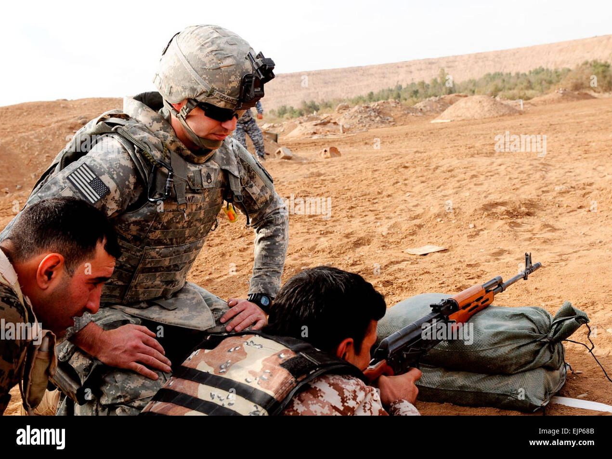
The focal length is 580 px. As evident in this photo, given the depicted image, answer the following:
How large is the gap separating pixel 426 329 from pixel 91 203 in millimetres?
1735

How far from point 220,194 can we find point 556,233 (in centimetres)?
412

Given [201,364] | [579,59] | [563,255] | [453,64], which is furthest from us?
[453,64]

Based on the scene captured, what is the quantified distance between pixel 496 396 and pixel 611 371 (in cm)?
79

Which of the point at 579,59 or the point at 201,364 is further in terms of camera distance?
the point at 579,59

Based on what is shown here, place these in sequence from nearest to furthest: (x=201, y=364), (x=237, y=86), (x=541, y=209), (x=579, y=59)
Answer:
(x=201, y=364) → (x=237, y=86) → (x=541, y=209) → (x=579, y=59)

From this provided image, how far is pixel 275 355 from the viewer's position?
203cm

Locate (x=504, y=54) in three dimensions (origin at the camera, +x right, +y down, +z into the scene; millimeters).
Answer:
(22799, -20096, 66529)

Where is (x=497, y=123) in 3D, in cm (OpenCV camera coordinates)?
(533, -297, 1619)

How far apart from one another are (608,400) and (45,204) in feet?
9.69

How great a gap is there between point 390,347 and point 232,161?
4.54ft

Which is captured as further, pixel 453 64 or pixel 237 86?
pixel 453 64

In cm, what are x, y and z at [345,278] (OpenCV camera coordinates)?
(16, 20, 231)

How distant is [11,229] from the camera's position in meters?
2.20

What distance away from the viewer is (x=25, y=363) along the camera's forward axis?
213 cm

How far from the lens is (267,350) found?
6.79 ft

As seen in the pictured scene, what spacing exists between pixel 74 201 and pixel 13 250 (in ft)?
0.92

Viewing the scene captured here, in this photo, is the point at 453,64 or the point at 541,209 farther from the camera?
the point at 453,64

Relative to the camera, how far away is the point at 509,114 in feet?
61.5

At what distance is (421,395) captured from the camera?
3370mm

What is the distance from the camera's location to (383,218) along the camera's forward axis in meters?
7.18

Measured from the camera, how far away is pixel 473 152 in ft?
33.4
